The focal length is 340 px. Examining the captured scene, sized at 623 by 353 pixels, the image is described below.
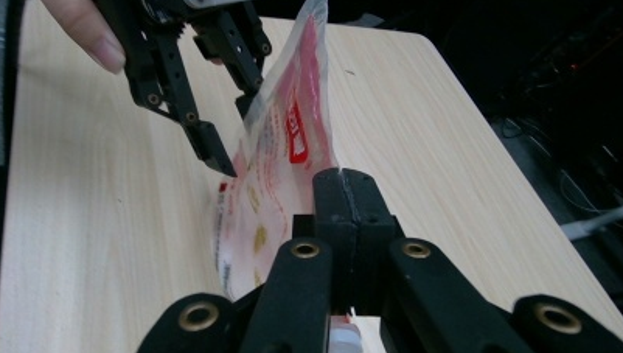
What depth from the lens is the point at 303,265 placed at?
0.219 ft

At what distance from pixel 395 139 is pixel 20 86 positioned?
15.87 inches

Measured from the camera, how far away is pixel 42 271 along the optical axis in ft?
0.79

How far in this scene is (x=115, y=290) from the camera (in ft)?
0.82

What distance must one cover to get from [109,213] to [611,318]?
0.56m

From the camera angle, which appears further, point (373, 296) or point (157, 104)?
point (157, 104)

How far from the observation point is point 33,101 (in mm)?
305

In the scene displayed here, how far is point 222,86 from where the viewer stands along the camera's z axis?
39.2 cm

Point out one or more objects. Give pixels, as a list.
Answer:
- film [281, 145]

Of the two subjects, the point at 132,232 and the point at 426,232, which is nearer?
the point at 132,232

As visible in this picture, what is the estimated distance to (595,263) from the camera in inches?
55.18

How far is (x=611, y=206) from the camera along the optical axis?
1556 millimetres

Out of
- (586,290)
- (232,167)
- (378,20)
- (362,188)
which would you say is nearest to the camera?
(362,188)

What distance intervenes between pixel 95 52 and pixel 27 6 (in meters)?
0.29

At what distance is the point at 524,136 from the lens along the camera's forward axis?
171.0 cm

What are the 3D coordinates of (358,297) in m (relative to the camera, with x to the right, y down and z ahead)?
(0.011, 0.029, 0.082)

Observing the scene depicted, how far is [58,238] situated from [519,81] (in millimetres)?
1835

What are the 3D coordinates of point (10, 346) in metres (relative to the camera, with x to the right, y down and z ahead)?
(-0.193, 0.108, 0.215)
